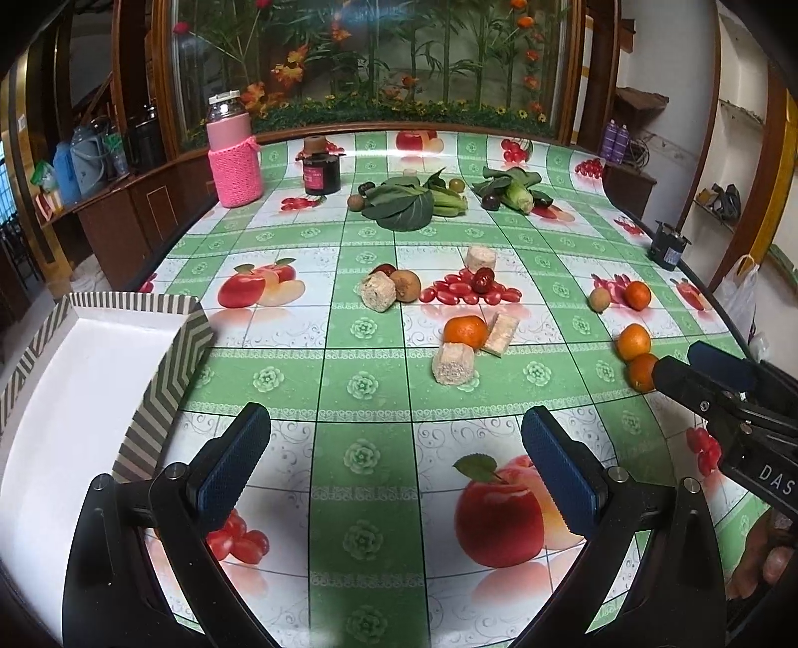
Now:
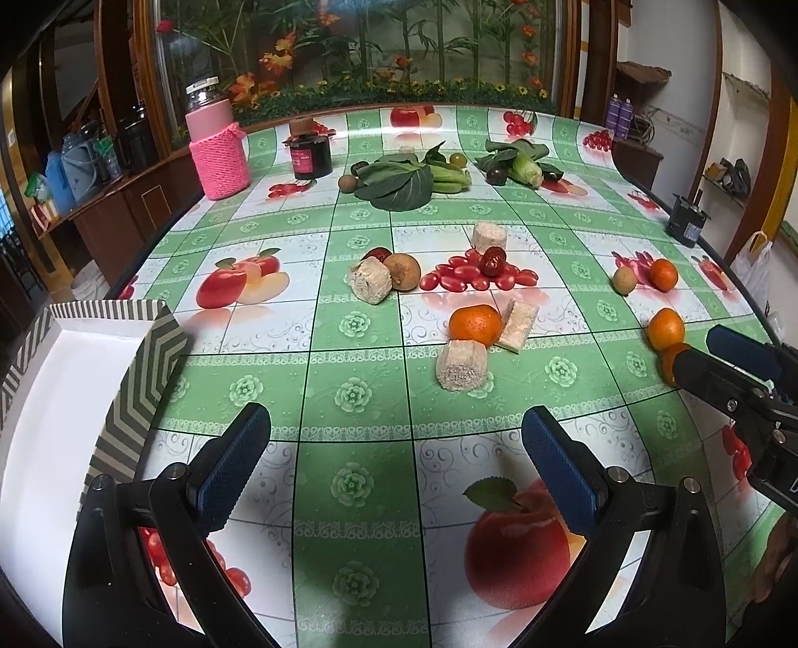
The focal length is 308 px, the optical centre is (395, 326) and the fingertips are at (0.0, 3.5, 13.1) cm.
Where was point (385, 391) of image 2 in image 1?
[389, 383]
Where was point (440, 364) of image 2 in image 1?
[435, 362]
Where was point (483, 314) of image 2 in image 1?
[472, 323]
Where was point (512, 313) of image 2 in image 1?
[496, 323]
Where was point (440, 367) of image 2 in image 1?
[435, 364]
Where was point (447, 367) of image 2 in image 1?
[441, 363]
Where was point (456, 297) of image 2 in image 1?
[449, 309]
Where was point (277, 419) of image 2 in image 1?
[297, 404]
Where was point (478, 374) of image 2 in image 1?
[466, 370]
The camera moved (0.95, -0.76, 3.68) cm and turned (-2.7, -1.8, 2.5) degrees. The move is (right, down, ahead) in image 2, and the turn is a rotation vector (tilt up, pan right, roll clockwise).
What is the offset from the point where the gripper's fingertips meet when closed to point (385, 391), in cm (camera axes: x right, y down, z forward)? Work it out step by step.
Same point in image 1: (389, 383)
Lens distortion: small
Corrected for the turn = (389, 383) rotated by (2.7, 1.8, -2.5) degrees = (401, 368)
Shift in y = 368 - 391 = -23 px
Pixels from centre = 368 - 326 = 42 px
Depth = (focal length * move down - pixels from centre * move ahead) / shift = (308 * (-0.76) - 42 * 3.68) / (-23) = (-234.08 - 154.56) / (-23) = -388.64 / (-23) = 16.9 cm
Right of the camera = (x - centre x) * depth / focal length = (385 - 395) * 16.9 / 308 = -0.5 cm
Down from the camera = (y - centre y) * depth / focal length = (391 - 326) * 16.9 / 308 = 3.6 cm
From the fingertips = (right, down, depth) - fingertips = (-0.5, 3.6, 16.9) - (0.0, 3.5, 13.1) = (-0.5, 0.1, 3.8) cm
Between the fingers? no
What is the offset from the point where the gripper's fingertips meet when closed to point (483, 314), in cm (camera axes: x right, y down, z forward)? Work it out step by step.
Same point in image 1: (472, 323)
Lens distortion: small
Corrected for the turn = (472, 323) rotated by (2.7, 1.8, -2.5) degrees = (482, 305)
Shift in y = 305 - 314 = -9 px, too small to triangulate
Estimated depth: about 16.7 cm
Right of the camera = (x - centre x) * depth / focal length = (483 - 395) * 16.7 / 308 = 4.8 cm
Down from the camera = (y - centre y) * depth / focal length = (314 - 326) * 16.7 / 308 = -0.7 cm
From the fingertips = (right, down, depth) - fingertips = (4.8, -0.7, 16.7) - (0.0, 3.5, 13.1) = (4.8, -4.2, 3.6) cm
Between the fingers? no
